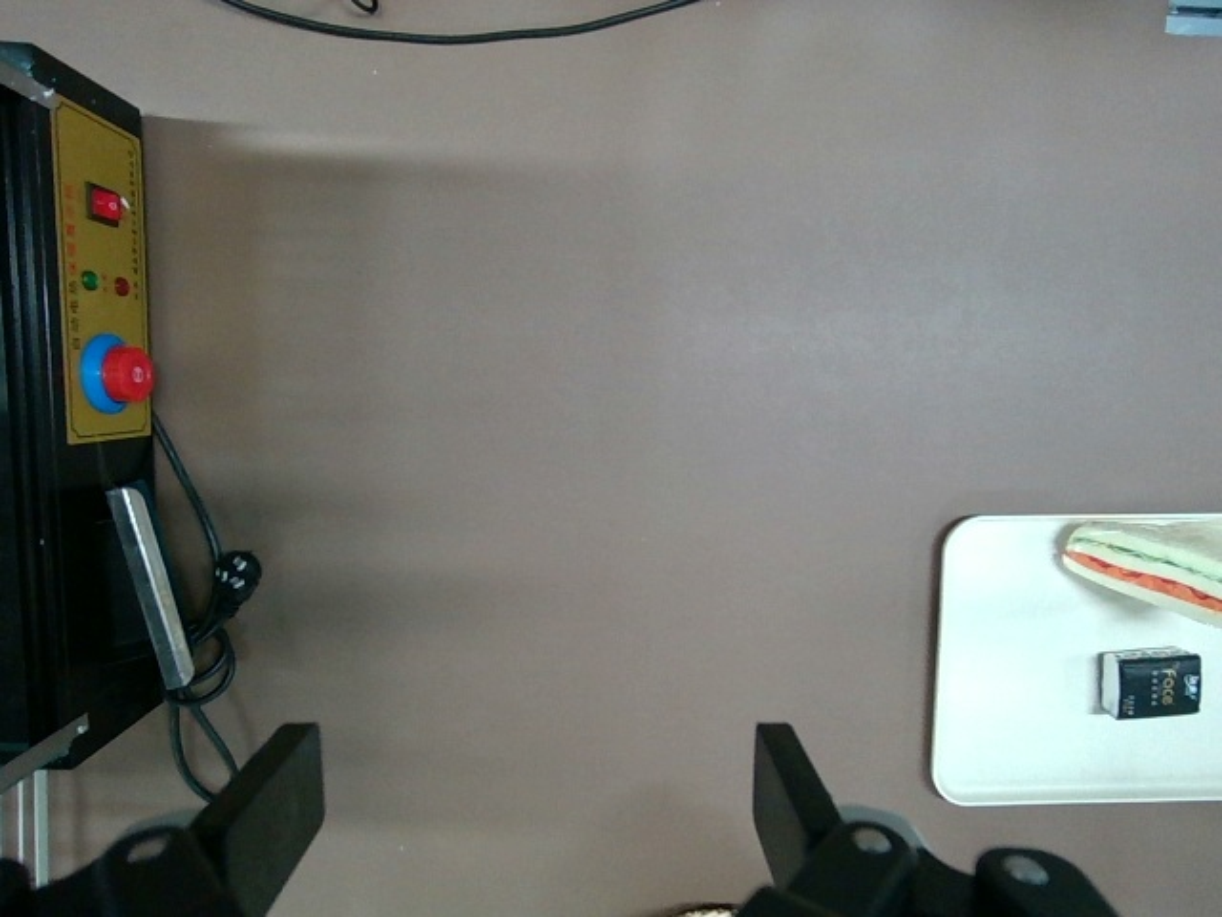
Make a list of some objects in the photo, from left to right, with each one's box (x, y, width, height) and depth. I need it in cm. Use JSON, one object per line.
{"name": "black control box", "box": [0, 44, 162, 724], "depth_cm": 46.5}
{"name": "white tray", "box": [932, 516, 290, 290], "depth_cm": 63.4}
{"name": "sandwich", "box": [1062, 522, 160, 105], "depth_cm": 52.8}

